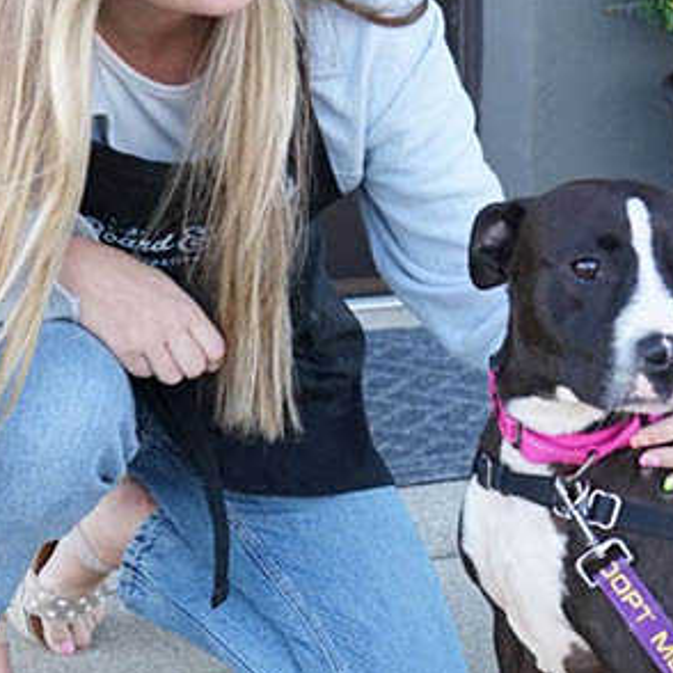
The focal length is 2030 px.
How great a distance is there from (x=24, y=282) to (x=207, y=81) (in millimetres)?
379

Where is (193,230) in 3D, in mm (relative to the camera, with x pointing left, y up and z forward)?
(210, 156, 2999)

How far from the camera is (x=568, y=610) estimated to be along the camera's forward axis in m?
2.54

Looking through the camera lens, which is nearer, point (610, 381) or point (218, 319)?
point (610, 381)

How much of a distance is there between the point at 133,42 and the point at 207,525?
2.56 ft

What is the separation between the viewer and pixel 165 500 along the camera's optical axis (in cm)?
328

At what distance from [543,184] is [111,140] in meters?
2.35

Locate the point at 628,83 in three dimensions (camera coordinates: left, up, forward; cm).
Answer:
(-74, 64, 515)

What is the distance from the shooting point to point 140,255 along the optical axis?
3034 mm

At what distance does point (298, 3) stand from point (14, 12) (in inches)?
18.4

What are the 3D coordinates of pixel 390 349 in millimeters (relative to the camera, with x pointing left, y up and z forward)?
(-131, -31, 4941)

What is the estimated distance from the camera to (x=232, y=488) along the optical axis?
3202 millimetres

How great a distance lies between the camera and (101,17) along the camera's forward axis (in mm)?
2915

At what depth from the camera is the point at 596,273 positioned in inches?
96.7

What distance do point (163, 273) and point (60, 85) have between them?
452 millimetres

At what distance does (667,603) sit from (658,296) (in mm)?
384

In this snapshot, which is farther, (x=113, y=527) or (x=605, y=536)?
(x=113, y=527)

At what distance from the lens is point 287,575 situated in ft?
10.4

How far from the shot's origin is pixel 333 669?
122 inches

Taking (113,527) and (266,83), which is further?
(113,527)

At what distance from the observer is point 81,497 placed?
292 cm
